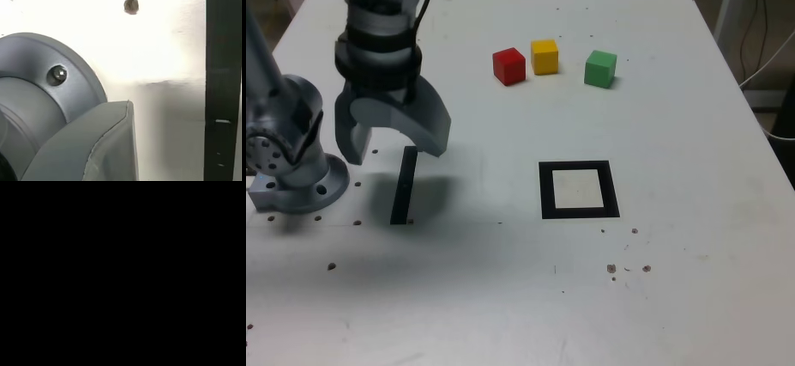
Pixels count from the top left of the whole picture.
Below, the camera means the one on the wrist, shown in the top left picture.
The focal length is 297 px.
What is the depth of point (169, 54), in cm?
17.2
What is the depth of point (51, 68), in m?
0.18
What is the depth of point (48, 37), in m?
0.19
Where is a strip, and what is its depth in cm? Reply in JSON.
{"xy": [224, 86], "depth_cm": 17.2}
